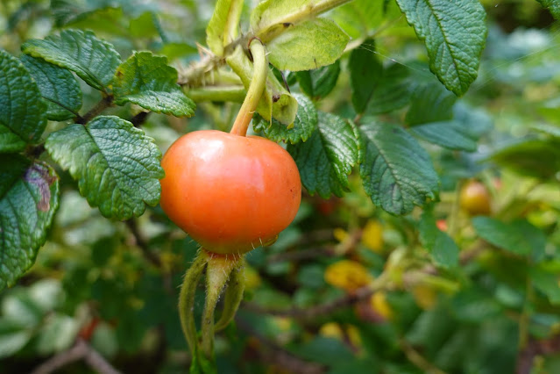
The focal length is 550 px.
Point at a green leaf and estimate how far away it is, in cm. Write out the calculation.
Location: (110, 164)
Edges: (62, 129), (158, 200)
Span in pixels = √((158 − 62)² + (200 − 129)²) = 119 px
Actual span ≈ 2.0 cm
Distance = focal length × actual span ÷ span in pixels = 550 × 2.0 ÷ 119 = 9.2 cm
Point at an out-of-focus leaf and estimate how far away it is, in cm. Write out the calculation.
Location: (78, 55)
Edges: (27, 40), (116, 68)
Span in pixels = √((116 − 27)² + (68 − 40)²) = 93 px
Actual span ≈ 1.8 cm
Distance = focal length × actual span ÷ span in pixels = 550 × 1.8 ÷ 93 = 10.6 cm
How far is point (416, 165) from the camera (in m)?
0.12
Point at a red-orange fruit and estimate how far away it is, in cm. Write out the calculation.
Location: (229, 190)
Edges: (166, 174), (299, 205)
Span in pixels = √((299 − 166)² + (205 − 174)²) = 137 px
Actual span ≈ 2.3 cm
Distance = focal length × actual span ÷ span in pixels = 550 × 2.3 ÷ 137 = 9.2 cm
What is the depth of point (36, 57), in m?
0.10
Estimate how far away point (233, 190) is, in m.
0.09
